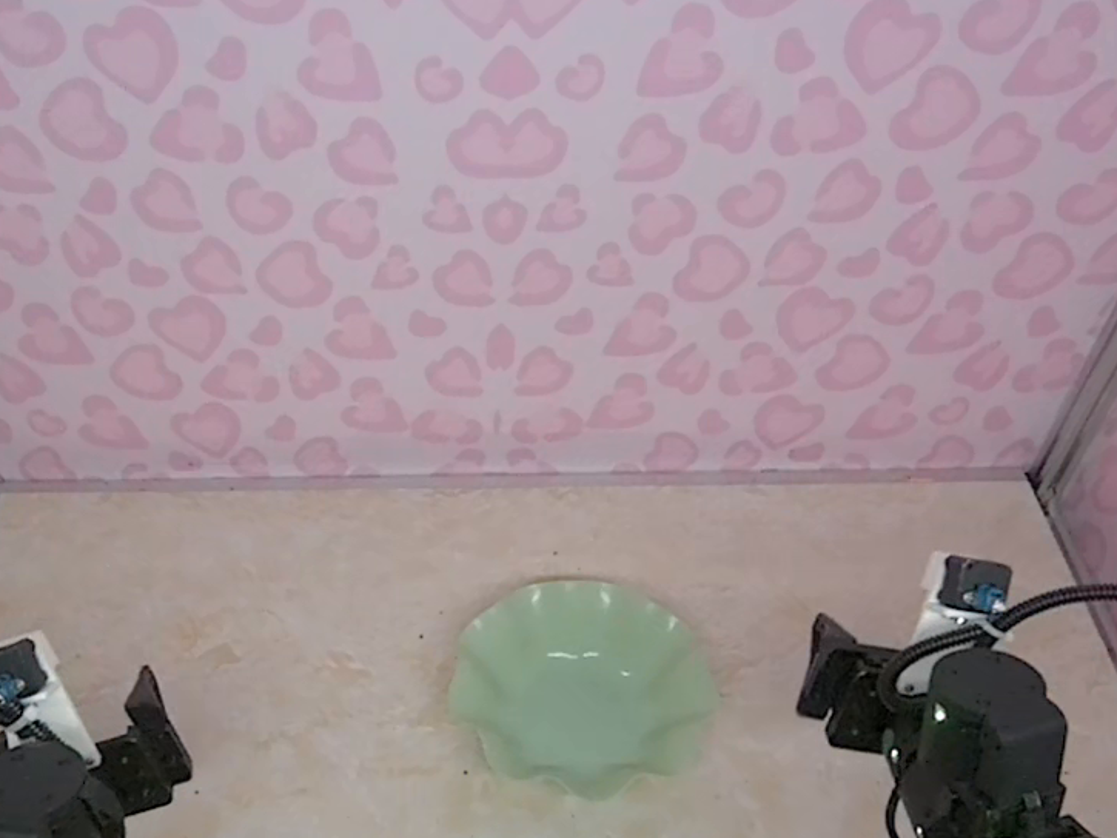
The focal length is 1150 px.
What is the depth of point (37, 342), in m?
1.133
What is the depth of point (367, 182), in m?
1.006
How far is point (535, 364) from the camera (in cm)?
116.1
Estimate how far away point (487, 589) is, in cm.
113.8
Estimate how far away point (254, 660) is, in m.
1.097
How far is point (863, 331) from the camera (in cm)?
112.4
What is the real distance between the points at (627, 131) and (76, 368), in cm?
58.0
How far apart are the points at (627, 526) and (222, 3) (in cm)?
61.3
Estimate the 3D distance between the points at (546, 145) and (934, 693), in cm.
59.1
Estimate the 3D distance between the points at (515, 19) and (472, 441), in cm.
43.8
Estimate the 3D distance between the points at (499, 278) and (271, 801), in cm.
52.3
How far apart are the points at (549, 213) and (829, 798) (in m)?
0.571
